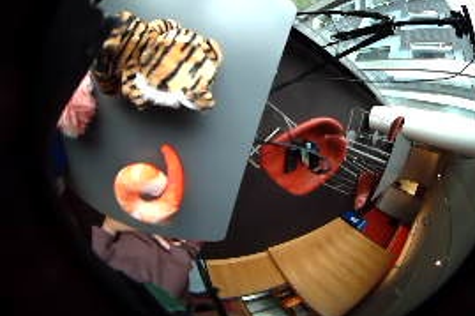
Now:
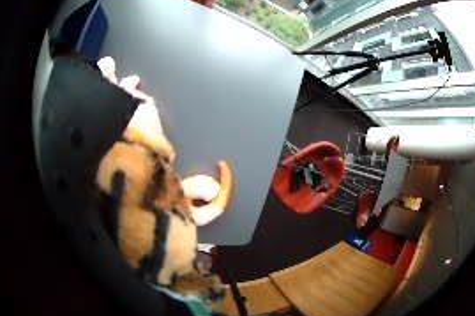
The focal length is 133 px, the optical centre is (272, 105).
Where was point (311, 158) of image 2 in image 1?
[310, 135]
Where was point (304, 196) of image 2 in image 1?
[300, 177]
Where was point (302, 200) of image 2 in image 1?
[298, 181]
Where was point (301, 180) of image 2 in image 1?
[297, 160]
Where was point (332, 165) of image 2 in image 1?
[333, 144]
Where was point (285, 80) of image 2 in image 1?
[258, 26]
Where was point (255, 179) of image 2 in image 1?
[214, 173]
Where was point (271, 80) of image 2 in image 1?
[233, 25]
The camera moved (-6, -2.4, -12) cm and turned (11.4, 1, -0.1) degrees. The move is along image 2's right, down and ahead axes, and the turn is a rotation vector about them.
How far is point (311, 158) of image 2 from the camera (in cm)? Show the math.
In image 1: (310, 135)
Lens distortion: small
With the camera's turn undone = (310, 135) rotated by (-11.4, -1, 0.1) degrees = (310, 164)
Parallax in y = 164 − 158 = 6 px, too small to triangulate
Depth by eye ≈ 83.2 cm
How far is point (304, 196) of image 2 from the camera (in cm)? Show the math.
In image 1: (300, 177)
Lens distortion: too large to triangulate
Depth by eye ≈ 76.8 cm
